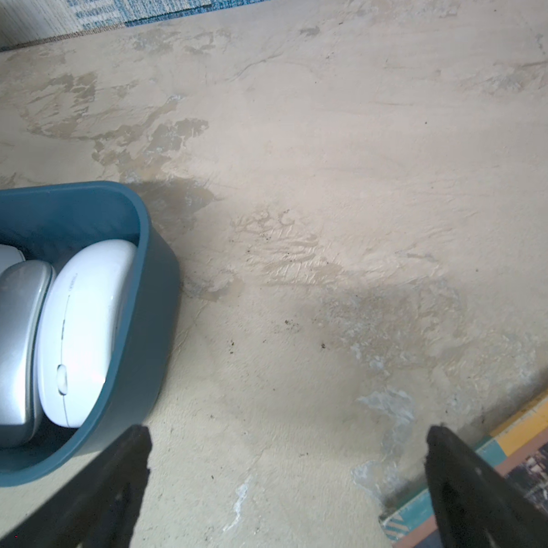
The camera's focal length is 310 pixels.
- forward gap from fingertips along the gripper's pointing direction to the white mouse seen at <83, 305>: 9.3cm
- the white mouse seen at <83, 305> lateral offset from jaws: left 12.3cm
